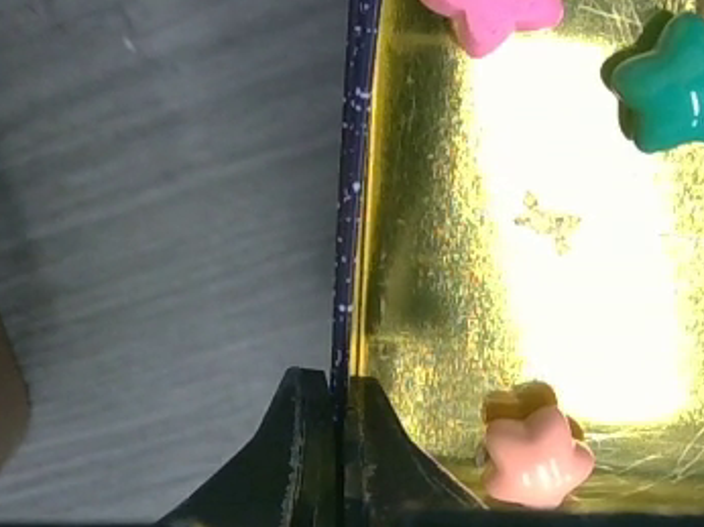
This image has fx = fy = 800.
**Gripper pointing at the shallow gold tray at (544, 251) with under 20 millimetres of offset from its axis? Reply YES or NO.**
NO

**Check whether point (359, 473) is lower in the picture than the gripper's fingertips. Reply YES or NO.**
YES

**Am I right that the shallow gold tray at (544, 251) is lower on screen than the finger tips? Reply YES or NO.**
NO

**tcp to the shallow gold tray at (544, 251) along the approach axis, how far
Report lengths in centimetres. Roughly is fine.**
approximately 2 centimetres

